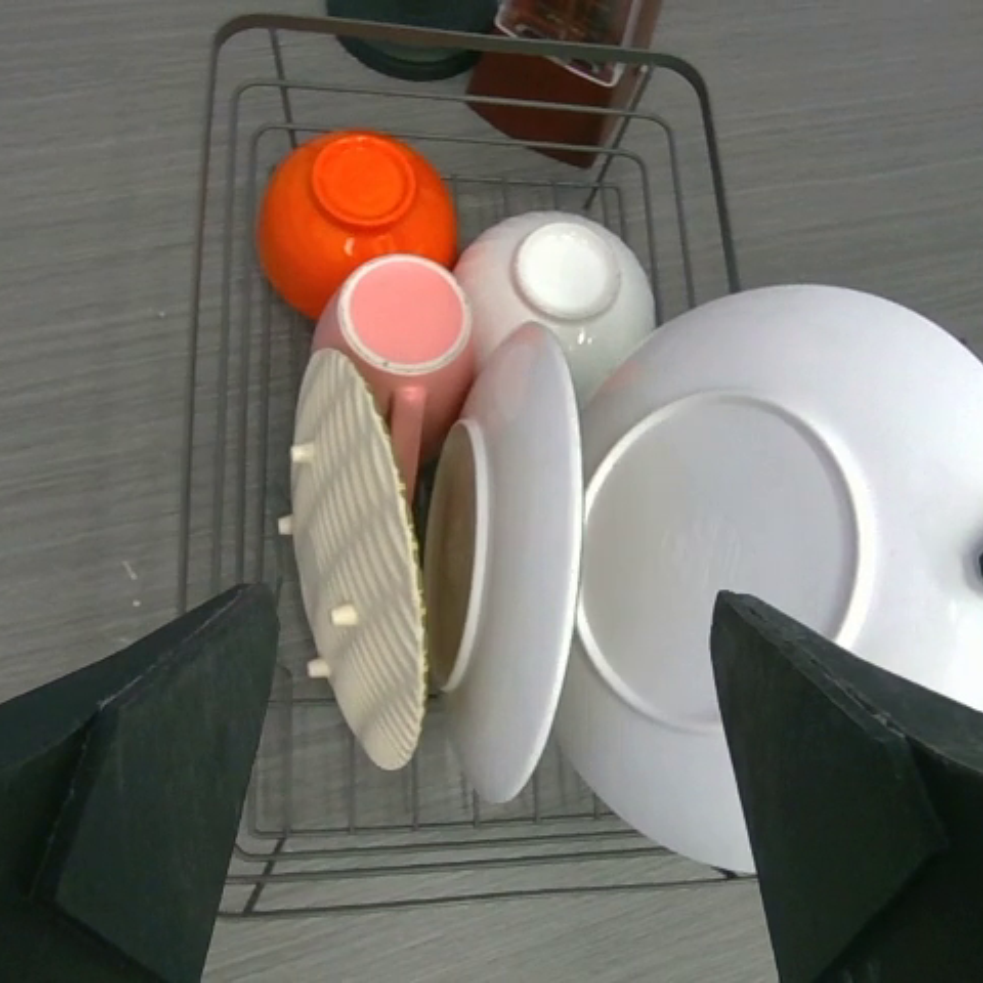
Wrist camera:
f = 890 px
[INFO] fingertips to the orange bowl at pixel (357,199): 34.3 centimetres.
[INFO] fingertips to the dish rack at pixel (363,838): 33.6 centimetres.
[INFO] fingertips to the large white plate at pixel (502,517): 14.5 centimetres.
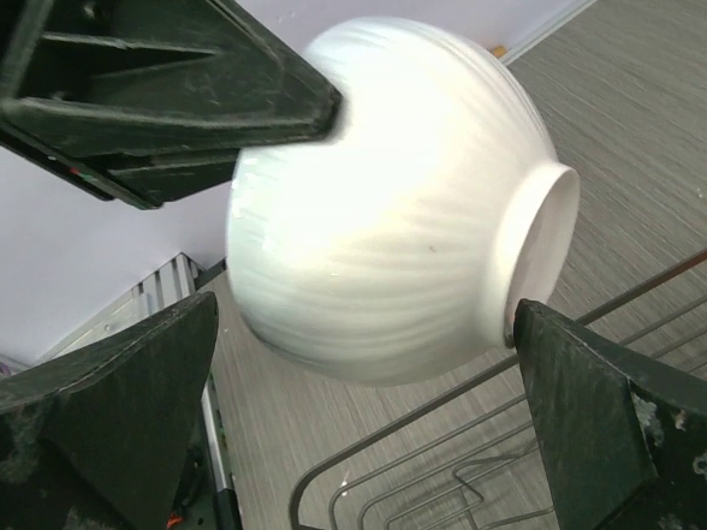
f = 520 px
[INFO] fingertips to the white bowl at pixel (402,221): 3.8 centimetres.
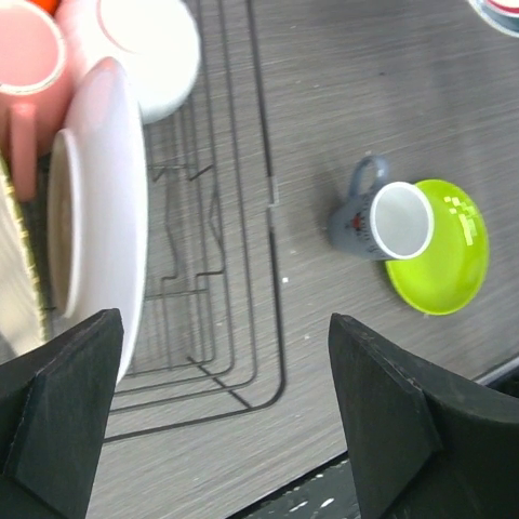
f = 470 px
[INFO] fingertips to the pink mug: 21.7 centimetres.
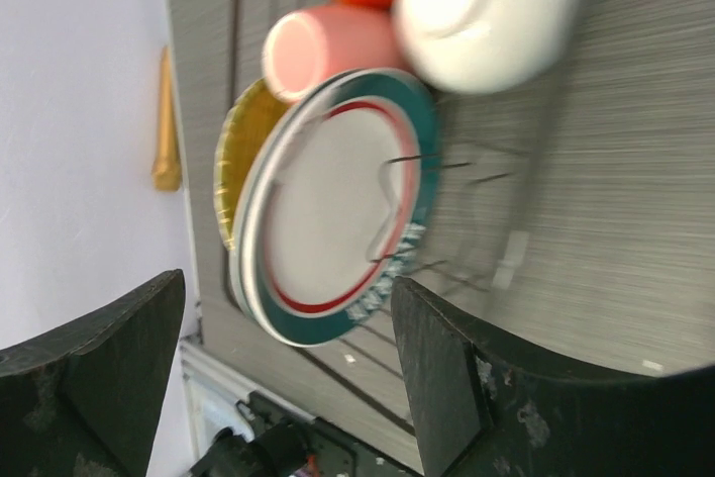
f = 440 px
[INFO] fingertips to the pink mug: 19.5 centimetres.
